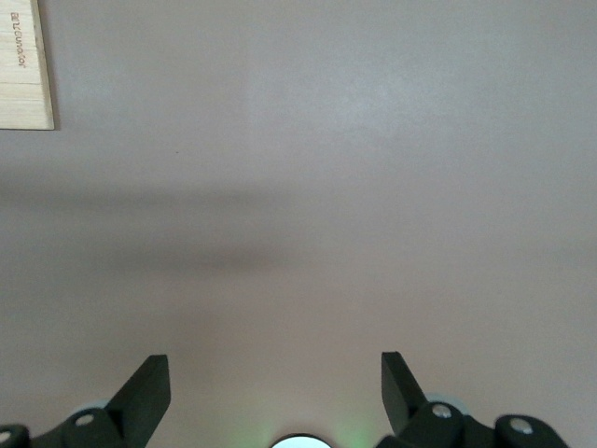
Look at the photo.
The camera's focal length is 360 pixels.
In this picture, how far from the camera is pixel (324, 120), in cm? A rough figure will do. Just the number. 55
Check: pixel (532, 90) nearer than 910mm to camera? yes
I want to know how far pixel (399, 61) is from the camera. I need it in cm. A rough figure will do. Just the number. 53
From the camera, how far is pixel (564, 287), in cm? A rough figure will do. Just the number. 61
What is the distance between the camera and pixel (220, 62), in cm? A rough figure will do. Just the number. 52
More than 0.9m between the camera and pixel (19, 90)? no
